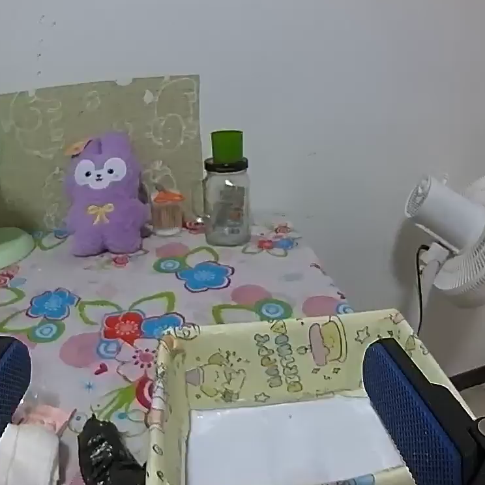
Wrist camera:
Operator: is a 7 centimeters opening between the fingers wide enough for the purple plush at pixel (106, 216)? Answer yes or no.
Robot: no
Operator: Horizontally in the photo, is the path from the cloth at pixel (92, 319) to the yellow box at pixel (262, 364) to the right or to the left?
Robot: right
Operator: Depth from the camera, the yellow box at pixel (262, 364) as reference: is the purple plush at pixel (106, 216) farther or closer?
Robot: farther
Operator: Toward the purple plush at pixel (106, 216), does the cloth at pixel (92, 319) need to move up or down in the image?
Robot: up
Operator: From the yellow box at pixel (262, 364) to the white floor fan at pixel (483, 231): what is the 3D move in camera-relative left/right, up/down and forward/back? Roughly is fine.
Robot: 50 centimeters to the right / 10 centimeters up / 32 centimeters forward
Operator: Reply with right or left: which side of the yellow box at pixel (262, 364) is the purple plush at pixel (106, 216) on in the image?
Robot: left
